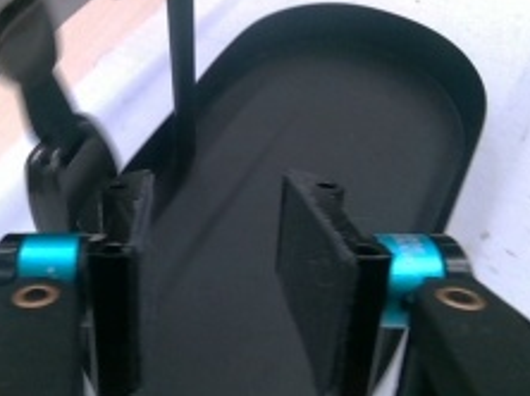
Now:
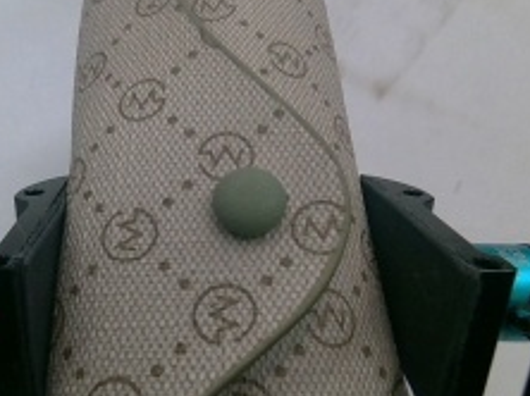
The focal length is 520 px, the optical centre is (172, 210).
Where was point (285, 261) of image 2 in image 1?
out of view
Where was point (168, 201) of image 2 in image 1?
out of view
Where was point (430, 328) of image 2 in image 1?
on the gripper
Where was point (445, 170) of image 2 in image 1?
out of view
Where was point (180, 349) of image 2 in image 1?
out of view
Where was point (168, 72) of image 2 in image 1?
out of view
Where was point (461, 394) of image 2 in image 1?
on the gripper
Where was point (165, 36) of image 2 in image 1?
out of view
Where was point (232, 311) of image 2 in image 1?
out of view
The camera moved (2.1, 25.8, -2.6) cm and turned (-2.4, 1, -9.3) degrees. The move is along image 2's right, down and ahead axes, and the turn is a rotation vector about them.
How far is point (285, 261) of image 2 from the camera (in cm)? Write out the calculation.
In image 1: out of view, so can't triangulate
Depth by eye ≈ 7.4 cm
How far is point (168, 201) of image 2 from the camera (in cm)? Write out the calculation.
In image 1: out of view, so can't triangulate
Depth by eye ≈ 8.0 cm
